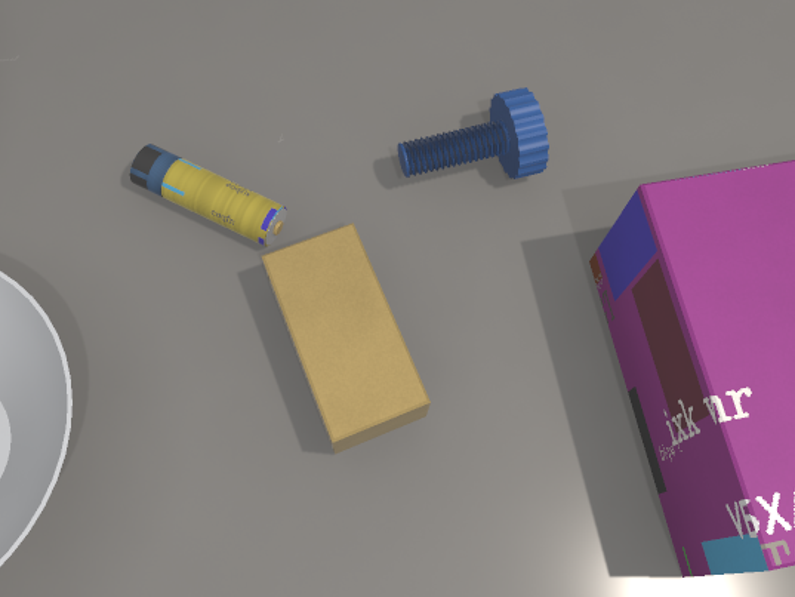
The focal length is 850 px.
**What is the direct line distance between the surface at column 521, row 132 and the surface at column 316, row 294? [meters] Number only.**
0.082

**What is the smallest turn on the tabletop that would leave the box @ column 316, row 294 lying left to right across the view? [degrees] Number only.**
67

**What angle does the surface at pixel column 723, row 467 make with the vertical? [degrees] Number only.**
0

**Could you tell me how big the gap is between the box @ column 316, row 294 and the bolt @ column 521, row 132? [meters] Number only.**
0.026

